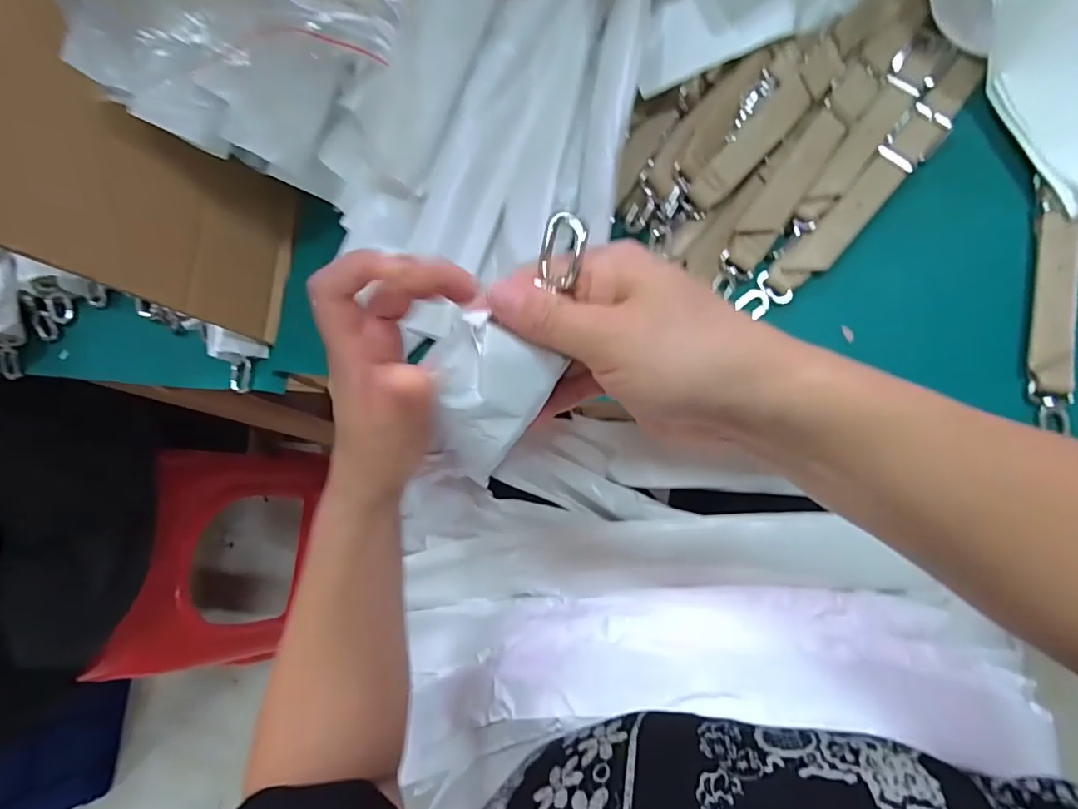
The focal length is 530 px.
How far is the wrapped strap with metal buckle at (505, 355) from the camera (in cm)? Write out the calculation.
Edge pixels: (586, 242), (439, 435)
True span ≈ 10.0 cm
Span in pixels = √((586 - 439)² + (435 - 242)²) = 243 px
Distance from the camera = focal length · true span / span in pixels = 530 · 10.0 / 243 = 21.8 cm
